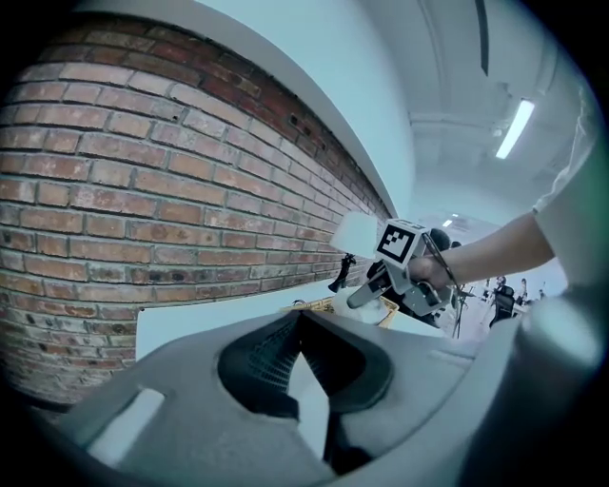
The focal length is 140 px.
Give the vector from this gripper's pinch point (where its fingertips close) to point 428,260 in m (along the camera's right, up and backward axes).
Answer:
(0.199, 0.023, -0.079)

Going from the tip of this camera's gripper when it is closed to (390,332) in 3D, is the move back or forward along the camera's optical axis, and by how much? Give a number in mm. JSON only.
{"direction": "back", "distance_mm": 41}

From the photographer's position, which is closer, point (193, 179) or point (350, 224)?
point (193, 179)

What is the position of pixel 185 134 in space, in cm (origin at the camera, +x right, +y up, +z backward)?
(-28.3, 26.1, -24.0)

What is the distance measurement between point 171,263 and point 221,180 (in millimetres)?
263

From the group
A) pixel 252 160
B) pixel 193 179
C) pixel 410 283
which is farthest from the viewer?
pixel 252 160

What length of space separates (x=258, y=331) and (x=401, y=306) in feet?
3.668

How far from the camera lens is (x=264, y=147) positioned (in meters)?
0.399

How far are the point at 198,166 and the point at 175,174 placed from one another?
60 millimetres

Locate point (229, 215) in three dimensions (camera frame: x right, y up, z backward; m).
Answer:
(-0.211, 0.078, -0.391)

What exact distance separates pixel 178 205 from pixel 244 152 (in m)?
0.233

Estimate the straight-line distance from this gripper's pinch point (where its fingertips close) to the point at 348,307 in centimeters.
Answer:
20.1

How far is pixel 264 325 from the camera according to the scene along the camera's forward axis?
82 mm

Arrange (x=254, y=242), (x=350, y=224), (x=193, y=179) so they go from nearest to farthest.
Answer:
(x=193, y=179)
(x=254, y=242)
(x=350, y=224)

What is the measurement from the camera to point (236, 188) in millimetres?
383

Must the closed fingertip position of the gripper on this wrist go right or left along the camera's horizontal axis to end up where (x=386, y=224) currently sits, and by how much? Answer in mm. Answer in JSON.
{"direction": "right", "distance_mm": 138}

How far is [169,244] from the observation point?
29.1 cm

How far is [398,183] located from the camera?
1.250 metres

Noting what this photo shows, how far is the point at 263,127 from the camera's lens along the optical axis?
37.3 centimetres

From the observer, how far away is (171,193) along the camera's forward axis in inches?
10.47

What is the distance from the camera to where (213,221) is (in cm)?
36.2

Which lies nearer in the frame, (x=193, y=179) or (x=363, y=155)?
(x=193, y=179)

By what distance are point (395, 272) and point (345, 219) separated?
1.370 feet

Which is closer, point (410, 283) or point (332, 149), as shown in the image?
point (410, 283)

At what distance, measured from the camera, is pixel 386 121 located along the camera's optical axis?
74.1cm

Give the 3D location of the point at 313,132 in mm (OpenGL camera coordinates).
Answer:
(49, 456, -513)

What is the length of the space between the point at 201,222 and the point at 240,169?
7.26 inches
